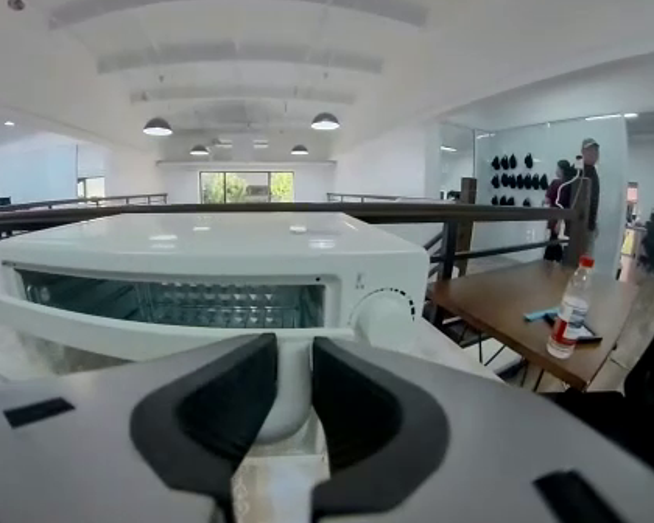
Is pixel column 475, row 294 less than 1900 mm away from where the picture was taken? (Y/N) Y.
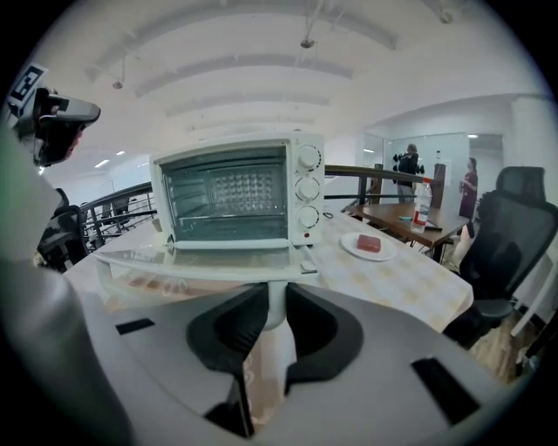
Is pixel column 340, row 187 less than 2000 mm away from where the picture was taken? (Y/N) N.
